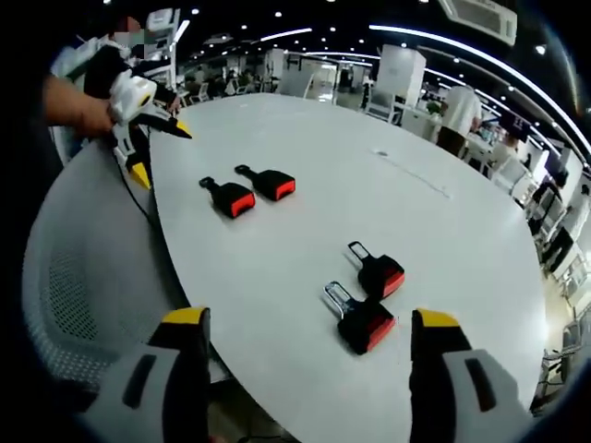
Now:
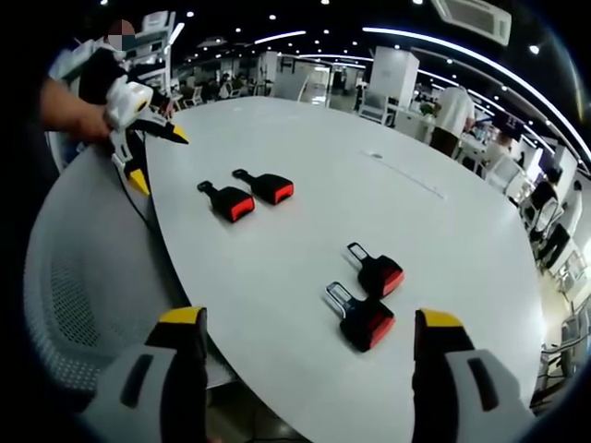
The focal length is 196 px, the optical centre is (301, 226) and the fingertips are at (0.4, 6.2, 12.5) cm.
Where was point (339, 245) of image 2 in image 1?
[340, 243]
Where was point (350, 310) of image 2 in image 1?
[349, 311]
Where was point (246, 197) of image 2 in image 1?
[247, 192]
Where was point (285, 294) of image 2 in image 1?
[286, 293]
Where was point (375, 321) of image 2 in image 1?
[374, 323]
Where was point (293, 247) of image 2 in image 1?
[294, 245]
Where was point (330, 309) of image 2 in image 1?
[328, 309]
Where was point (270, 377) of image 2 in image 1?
[265, 376]
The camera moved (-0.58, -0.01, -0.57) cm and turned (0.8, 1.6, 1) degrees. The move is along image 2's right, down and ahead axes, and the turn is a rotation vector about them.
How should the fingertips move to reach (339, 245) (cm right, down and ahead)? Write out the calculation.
Match in image 1: (340, 243)
Lens distortion: small
Without the rotation = (340, 243) rotated by (-0.8, -1.6, -1) degrees = (335, 245)
Shift in x = 335 - 339 = -4 px, too small to triangulate
Depth by eye ≈ 28.4 cm
Right of the camera = (x - centre x) * depth / focal length = (339 - 301) * 28.4 / 196 = 5.5 cm
Down from the camera = (y - centre y) * depth / focal length = (245 - 226) * 28.4 / 196 = 2.8 cm
Offset = (right, down, depth) - fingertips = (5.5, 2.8, 28.4) - (0.4, 6.2, 12.5) = (5.1, -3.4, 15.9) cm
Would the fingertips close on that exact spot? no
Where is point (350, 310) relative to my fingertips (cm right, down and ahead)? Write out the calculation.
Match in image 1: (349, 311)
Lens distortion: small
Without the rotation = (349, 311) rotated by (-0.8, -1.6, -1) degrees = (345, 313)
Shift in x = 345 - 350 = -5 px, too small to triangulate
Depth by eye ≈ 19.6 cm
Right of the camera ≈ 5.4 cm
Down from the camera ≈ 9.2 cm
Offset = (right, down, depth) - fingertips = (5.4, 9.2, 19.6) - (0.4, 6.2, 12.5) = (5.0, 3.0, 7.1) cm
Would the fingertips close on that exact spot? no
